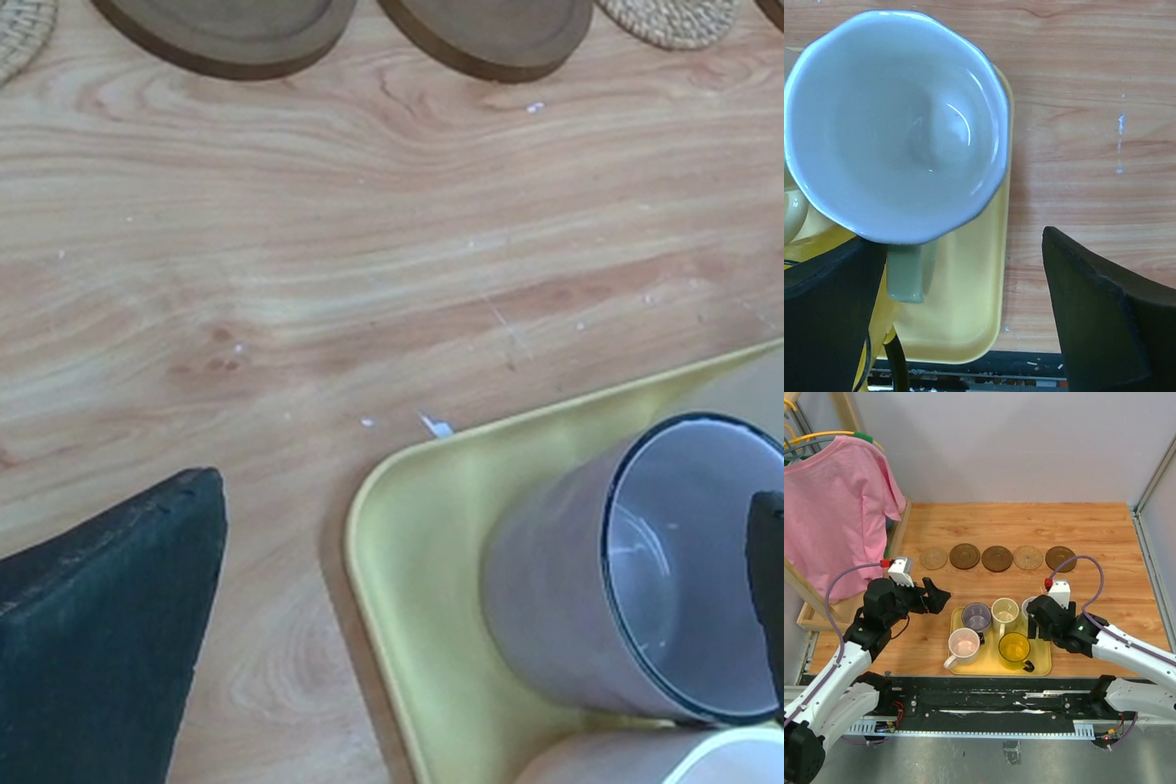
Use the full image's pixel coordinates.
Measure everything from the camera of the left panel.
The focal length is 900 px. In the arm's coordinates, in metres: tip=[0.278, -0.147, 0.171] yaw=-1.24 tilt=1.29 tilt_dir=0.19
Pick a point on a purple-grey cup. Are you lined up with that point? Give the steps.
Purple-grey cup: pixel (656, 564)
Spot straight below the gripper: (275, 613)
Offset right in the image ~ 0.130 m
Offset up in the image ~ 0.025 m
Image right, in the arm's axes = (cos(yaw), sin(yaw)) = (cos(-1.24), sin(-1.24)) = (0.325, -0.946)
Image up, in the arm's axes = (-sin(yaw), cos(yaw)) = (0.946, 0.325)
Move = offset right * image right + offset up * image up = 0.130 * (0.325, -0.946) + 0.025 * (0.946, 0.325) = (0.066, -0.115) m
New position = tip + move = (0.278, -0.147) + (0.066, -0.115) = (0.344, -0.262) m
Length of the move = sqrt(0.066**2 + (-0.115)**2) = 0.133 m
Lined up (within 0.02 m)? 0.133 >= 0.02, so no
